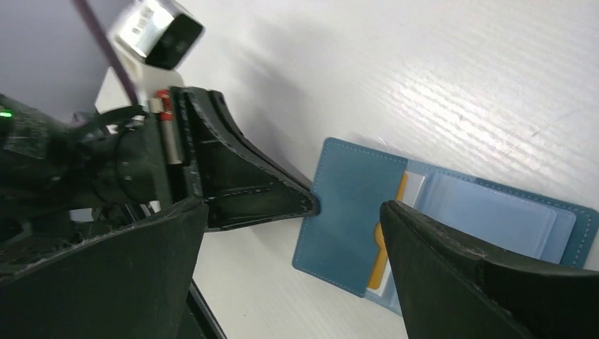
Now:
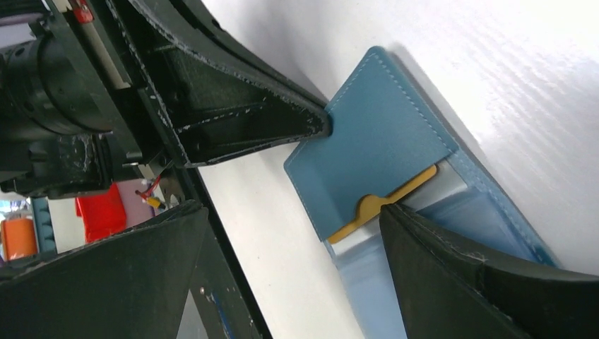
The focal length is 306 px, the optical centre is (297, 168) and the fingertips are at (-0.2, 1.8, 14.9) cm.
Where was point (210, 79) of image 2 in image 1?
[235, 165]
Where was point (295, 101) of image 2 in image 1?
[293, 186]
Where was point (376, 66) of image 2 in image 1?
[337, 147]
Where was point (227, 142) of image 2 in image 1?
[237, 216]
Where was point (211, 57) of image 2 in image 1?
[239, 150]
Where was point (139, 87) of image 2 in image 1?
[185, 166]
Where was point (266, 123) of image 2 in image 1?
[270, 202]
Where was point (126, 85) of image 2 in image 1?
[179, 162]
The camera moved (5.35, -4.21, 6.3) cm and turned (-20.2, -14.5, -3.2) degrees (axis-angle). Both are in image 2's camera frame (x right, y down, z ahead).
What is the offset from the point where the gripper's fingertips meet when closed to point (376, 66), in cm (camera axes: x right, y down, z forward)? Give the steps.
Same point in image 1: (337, 147)
Lens distortion: small
With the camera's turn undone = (337, 147) rotated by (20.2, 14.5, 3.2) degrees = (434, 29)
Disparity in x = 434 - 376 = 58 px
Pixels from centre = 434 - 297 = 137 px
Depth = (focal length * move right - pixels from centre * move ahead) / disparity = (306 * 5.35 - 137 * 6.3) / 58 = (1637.1 - 863.1) / 58 = 774 / 58 = 13.3 cm
Right of the camera = (x - centre x) * depth / focal length = (376 - 297) * 13.3 / 306 = 3.4 cm
Down from the camera = (y - centre y) * depth / focal length = (66 - 168) * 13.3 / 306 = -4.4 cm
Offset = (right, down, depth) - fingertips = (3.4, -4.4, 13.3) - (-0.2, 1.8, 14.9) = (3.6, -6.2, -1.6) cm
Between the fingers? no
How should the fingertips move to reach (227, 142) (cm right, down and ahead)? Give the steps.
Same point in image 1: (237, 216)
Lens distortion: small
With the camera's turn undone = (237, 216) rotated by (20.2, 14.5, 3.2) degrees = (316, 105)
Disparity in x = 316 - 227 = 89 px
Pixels from centre = 316 - 297 = 19 px
Depth = (focal length * move right - pixels from centre * move ahead) / disparity = (306 * 5.35 - 19 * 6.3) / 89 = (1637.1 - 119.7) / 89 = 1517.4 / 89 = 17.0 cm
Right of the camera = (x - centre x) * depth / focal length = (227 - 297) * 17.0 / 306 = -3.9 cm
Down from the camera = (y - centre y) * depth / focal length = (142 - 168) * 17.0 / 306 = -1.4 cm
Offset = (right, down, depth) - fingertips = (-3.9, -1.4, 17.0) - (-0.2, 1.8, 14.9) = (-3.7, -3.2, 2.1) cm
Between the fingers? no
